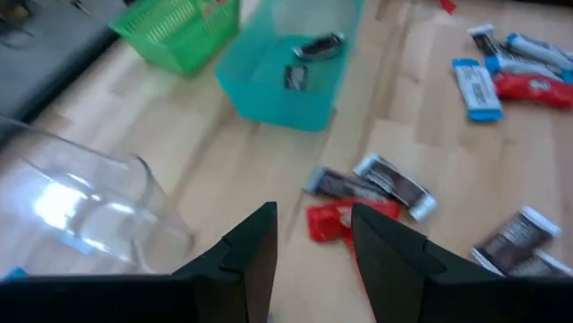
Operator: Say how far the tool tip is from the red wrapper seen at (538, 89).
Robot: approx 34.6 cm
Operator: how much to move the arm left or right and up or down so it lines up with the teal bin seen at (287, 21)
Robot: Correction is 1.3 cm left and 10.4 cm up.
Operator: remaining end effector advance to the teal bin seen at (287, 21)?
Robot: It's 35.6 cm.
